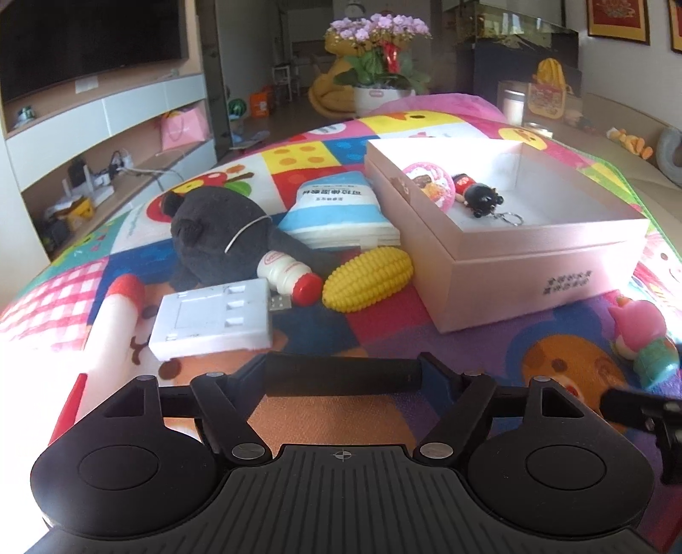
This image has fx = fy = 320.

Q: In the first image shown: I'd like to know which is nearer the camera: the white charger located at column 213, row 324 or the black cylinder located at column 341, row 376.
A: The black cylinder
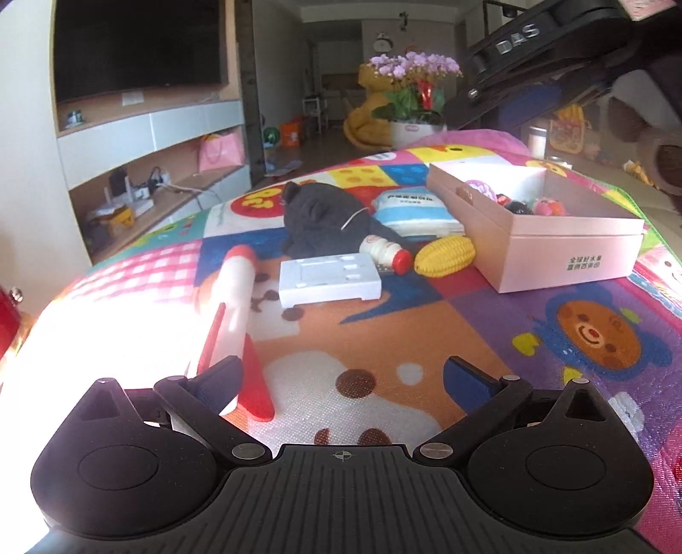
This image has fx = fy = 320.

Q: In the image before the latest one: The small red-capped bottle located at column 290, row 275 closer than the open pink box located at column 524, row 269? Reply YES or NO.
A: NO
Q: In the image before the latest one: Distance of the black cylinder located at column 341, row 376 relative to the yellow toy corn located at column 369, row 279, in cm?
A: 7.1 centimeters
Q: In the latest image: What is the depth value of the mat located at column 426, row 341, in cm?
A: 20.1 centimeters
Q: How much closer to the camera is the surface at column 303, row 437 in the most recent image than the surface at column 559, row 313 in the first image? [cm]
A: 3.9 centimeters
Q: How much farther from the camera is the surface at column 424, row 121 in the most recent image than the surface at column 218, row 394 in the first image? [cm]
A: 108.2 centimeters
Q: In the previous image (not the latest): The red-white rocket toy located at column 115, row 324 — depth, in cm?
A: 16.9 centimeters
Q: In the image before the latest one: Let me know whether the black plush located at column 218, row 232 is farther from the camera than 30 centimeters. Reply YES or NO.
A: NO
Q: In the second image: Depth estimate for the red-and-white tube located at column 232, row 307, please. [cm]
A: 20.4 centimeters
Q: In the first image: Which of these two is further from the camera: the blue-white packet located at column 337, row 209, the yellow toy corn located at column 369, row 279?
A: The blue-white packet
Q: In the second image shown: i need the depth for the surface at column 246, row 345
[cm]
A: 19.8 centimeters
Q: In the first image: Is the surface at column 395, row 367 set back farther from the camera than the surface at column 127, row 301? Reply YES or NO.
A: NO
